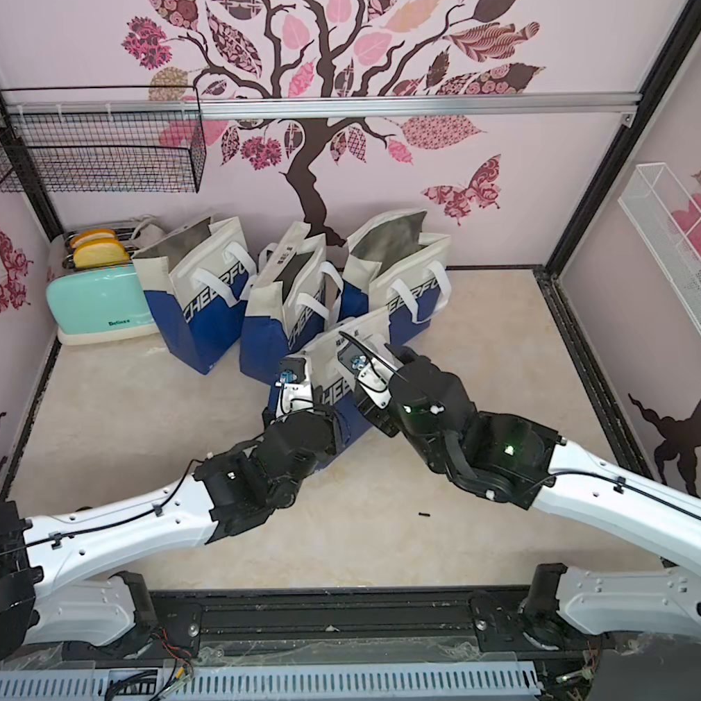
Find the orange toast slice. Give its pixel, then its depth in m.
(85, 235), 1.026 m
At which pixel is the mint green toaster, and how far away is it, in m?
(85, 304), 0.997 m
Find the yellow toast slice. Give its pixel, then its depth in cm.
(94, 253), 99.7 cm
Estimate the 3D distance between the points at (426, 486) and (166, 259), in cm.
61.2
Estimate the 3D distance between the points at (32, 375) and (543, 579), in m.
1.008
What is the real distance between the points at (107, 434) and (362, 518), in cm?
50.2
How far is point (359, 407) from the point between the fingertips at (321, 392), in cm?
13.2
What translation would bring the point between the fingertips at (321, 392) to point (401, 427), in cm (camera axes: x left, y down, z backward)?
-8.4, 1.5, 17.9
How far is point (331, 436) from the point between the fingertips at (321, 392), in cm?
19.9
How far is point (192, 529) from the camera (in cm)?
51.3
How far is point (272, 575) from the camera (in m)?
0.806
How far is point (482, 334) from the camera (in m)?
1.107
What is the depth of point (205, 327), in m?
0.944
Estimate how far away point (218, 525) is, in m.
0.529
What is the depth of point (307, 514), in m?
0.867
